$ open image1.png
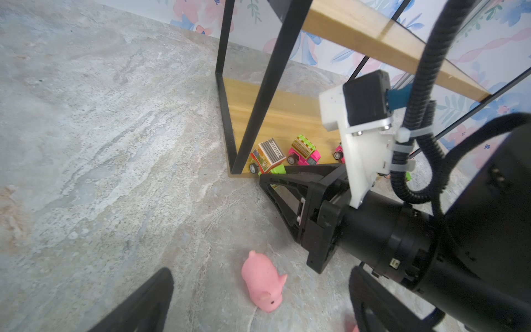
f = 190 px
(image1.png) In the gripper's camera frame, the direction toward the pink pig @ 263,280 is down.
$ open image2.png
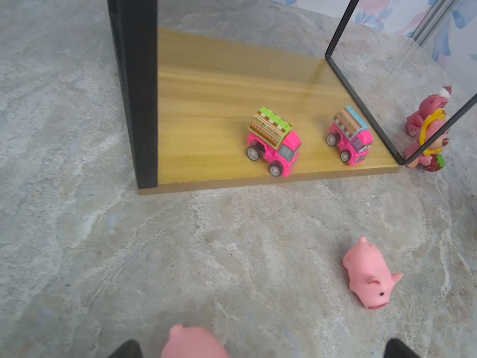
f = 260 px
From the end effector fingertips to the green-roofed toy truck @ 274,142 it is 0.152 metres.
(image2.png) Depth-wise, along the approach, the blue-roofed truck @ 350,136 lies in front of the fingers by 0.197 metres.
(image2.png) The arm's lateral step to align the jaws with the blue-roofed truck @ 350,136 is 0.091 metres right.
